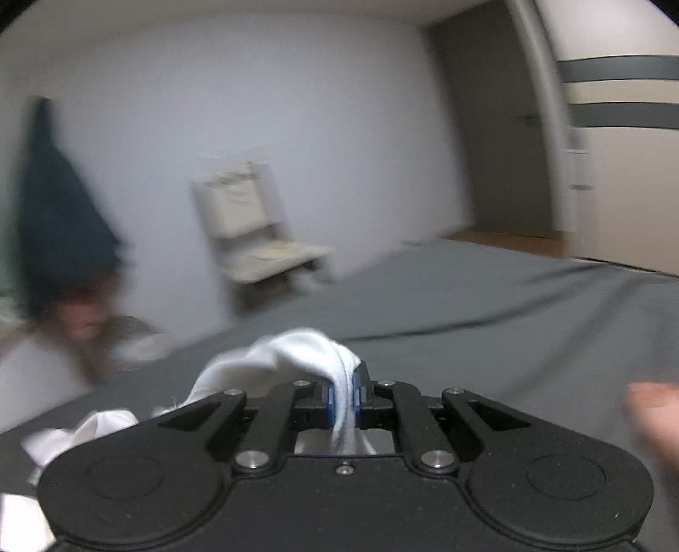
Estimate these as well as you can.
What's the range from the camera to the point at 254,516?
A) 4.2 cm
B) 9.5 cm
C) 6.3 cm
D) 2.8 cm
A)

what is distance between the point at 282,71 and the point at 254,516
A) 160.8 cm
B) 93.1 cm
A)

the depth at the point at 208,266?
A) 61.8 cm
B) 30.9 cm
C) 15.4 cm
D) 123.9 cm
D)

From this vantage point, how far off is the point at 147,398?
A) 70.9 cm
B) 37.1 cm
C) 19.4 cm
B)

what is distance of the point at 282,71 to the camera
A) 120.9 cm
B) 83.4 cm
A)

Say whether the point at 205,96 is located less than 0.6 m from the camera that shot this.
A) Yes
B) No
B)

